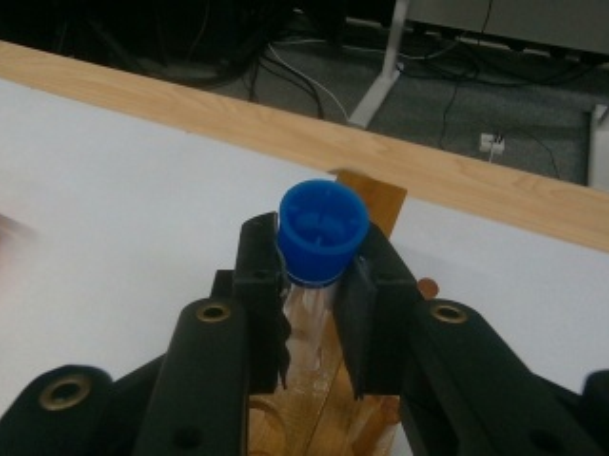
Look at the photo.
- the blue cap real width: 18 mm
